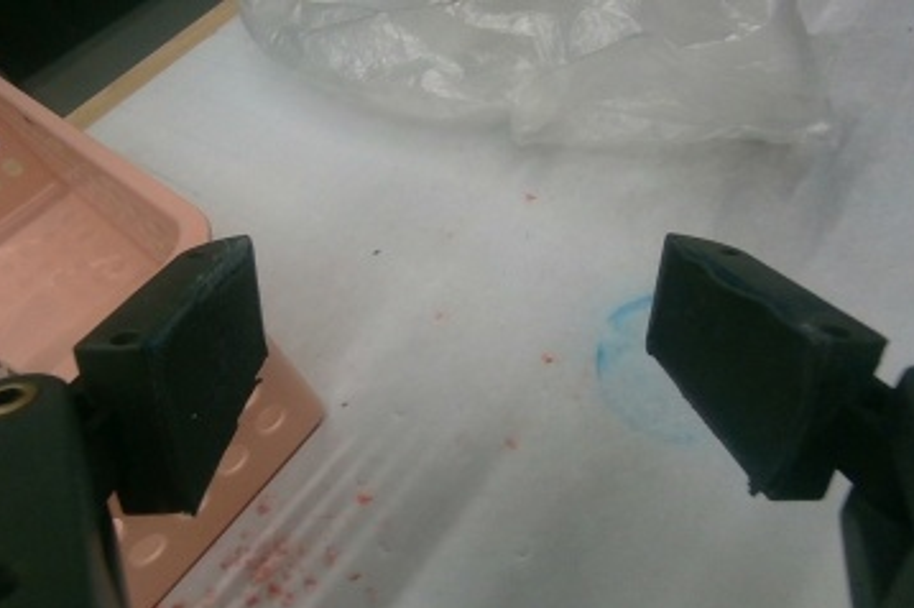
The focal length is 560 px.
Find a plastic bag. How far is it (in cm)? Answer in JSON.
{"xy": [598, 70], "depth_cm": 24.8}
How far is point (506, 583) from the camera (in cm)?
13.7
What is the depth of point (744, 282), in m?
0.085
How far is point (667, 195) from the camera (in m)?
0.195
